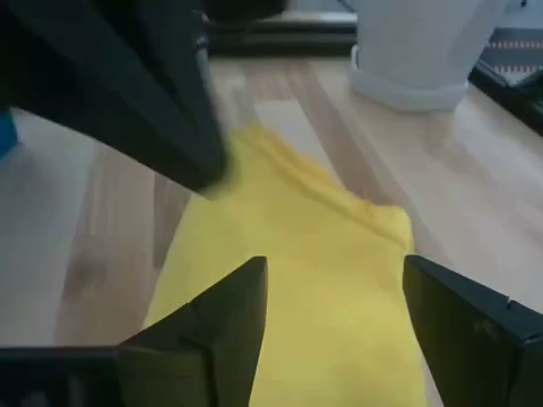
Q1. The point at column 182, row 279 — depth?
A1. 19.9 cm

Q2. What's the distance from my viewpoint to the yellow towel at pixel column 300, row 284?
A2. 19.6 cm

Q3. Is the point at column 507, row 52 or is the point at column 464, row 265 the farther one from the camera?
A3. the point at column 507, row 52

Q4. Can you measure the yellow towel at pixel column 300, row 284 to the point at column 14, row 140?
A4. 23.0 cm

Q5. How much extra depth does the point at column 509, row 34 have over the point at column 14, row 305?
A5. 309.0 cm

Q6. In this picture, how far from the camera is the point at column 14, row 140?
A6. 27.4 cm

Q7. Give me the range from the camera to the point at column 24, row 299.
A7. 18.9 cm

